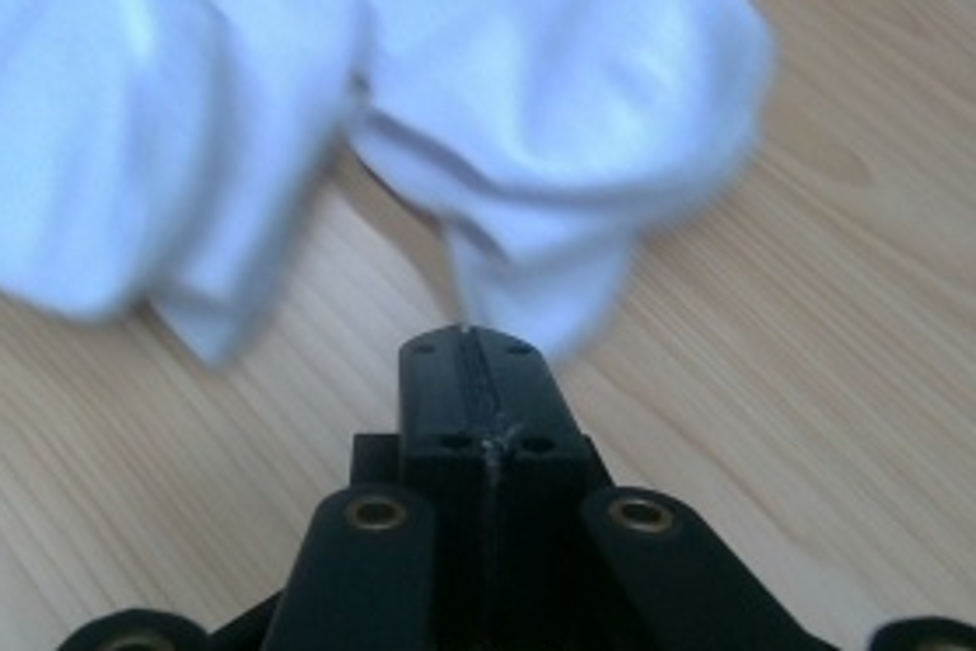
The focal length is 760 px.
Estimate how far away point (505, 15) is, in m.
0.183
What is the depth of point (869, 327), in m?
0.182
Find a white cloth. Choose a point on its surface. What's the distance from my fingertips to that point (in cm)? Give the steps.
Where the fingertips would meet: at (447, 404), depth ≈ 11.2 cm
White cloth: at (571, 78), depth ≈ 16.5 cm
Forward = object depth − fingertip depth = 16.5 − 11.2 = 5.3 cm
Right of the fingertips ≈ 3.1 cm
Down from the fingertips ≈ -6.8 cm
Total distance = √(forward² + right² + down²) = √(5.3² + 3.1² + (-6.8)²) = 9.2 cm
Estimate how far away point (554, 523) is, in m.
0.078
